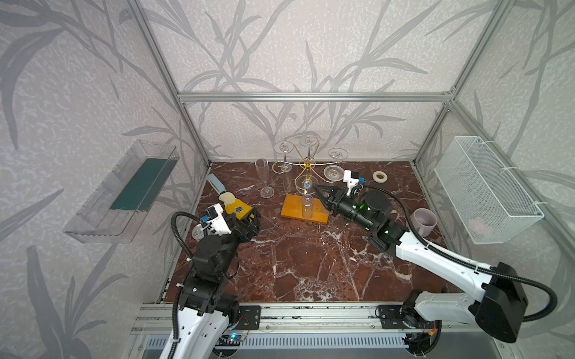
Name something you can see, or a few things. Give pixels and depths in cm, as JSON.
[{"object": "back-right clear wine glass", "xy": [338, 154], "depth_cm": 80.0}, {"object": "white wire basket", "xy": [494, 203], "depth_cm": 63.6}, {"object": "back-centre clear wine glass", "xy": [307, 141], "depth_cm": 83.0}, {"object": "white tape roll", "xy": [378, 176], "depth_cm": 116.2}, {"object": "back-left clear wine glass", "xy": [283, 148], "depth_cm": 79.6}]
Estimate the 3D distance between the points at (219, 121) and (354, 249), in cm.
86.5
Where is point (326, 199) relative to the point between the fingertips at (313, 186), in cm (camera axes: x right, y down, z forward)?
3.6, 3.4, -4.8
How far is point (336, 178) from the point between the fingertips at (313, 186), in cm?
8.8
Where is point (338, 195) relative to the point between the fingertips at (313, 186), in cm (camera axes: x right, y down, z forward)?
6.5, 2.3, -7.5
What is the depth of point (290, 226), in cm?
97.8
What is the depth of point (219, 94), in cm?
96.3
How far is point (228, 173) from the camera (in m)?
1.191
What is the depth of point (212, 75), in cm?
91.5
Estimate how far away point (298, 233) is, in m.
0.961
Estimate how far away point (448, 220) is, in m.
1.031
